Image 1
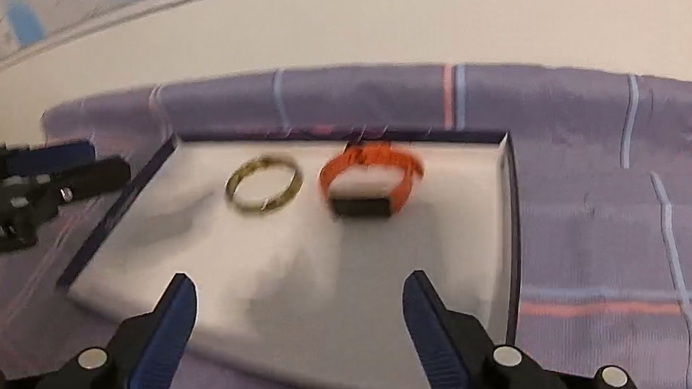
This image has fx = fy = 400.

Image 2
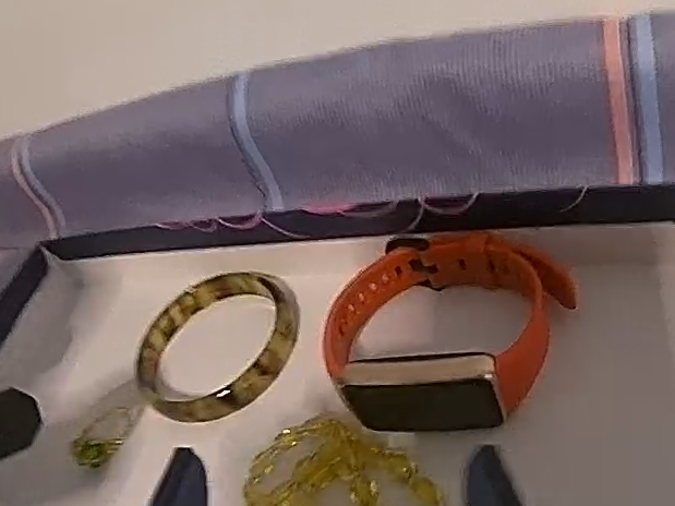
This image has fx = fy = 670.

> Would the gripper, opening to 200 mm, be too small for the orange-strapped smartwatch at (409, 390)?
nope
